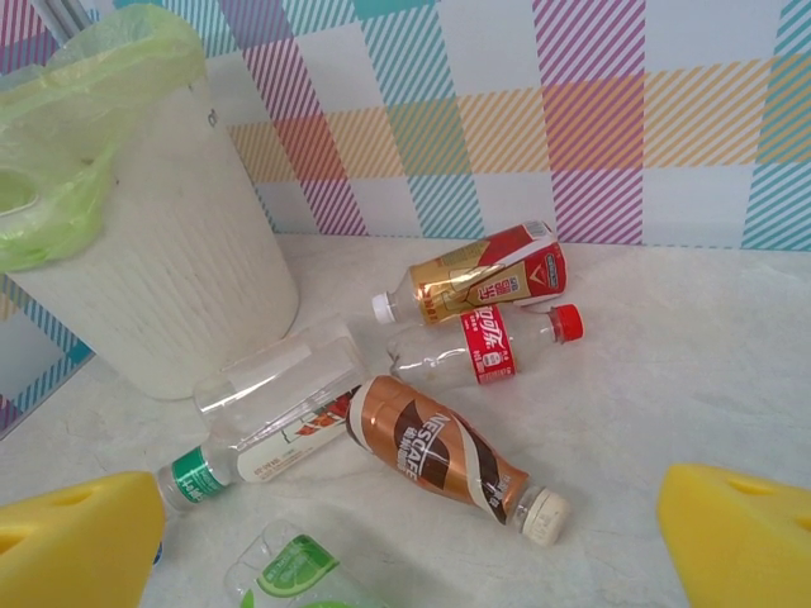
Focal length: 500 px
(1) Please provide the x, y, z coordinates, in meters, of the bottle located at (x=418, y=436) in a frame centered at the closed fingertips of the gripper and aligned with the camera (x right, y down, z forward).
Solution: (0.012, 0.054, 0.247)
